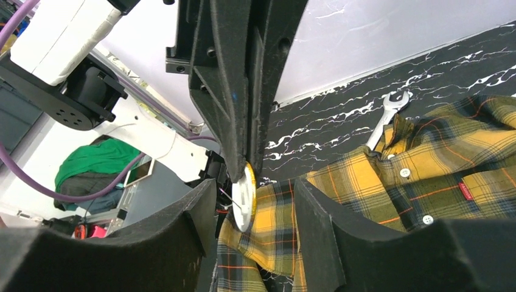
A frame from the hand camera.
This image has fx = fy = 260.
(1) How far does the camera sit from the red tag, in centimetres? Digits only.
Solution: 33.6
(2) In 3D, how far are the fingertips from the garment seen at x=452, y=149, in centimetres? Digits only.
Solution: 34.2
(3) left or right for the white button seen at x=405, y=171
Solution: right
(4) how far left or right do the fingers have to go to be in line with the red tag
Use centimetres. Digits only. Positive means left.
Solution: -27.8
